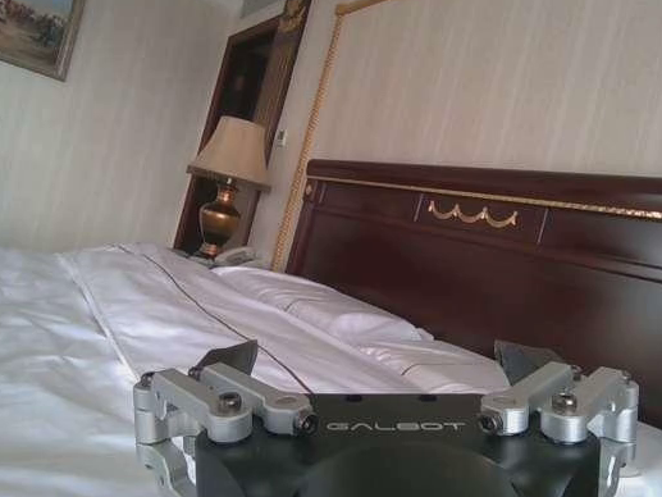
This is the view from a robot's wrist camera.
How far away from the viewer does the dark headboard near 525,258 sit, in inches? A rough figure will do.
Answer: 53 in.
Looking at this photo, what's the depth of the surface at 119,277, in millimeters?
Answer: 1158 mm.
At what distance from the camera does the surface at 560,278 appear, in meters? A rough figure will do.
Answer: 1.26 m.
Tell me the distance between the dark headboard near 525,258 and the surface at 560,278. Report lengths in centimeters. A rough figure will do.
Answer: 12 cm.
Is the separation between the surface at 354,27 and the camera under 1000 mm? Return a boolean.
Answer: False
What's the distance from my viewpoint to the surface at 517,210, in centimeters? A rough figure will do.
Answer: 139 cm.
